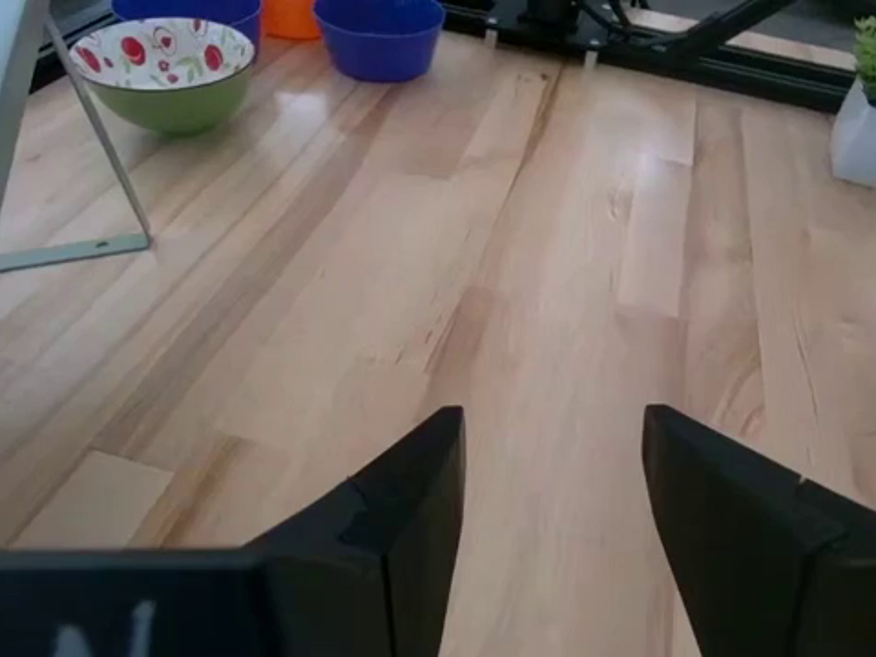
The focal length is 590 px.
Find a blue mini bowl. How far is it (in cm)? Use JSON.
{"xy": [393, 57], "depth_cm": 52.9}
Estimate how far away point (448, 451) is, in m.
0.086
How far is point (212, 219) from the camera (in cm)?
39.4
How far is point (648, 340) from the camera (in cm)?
36.7
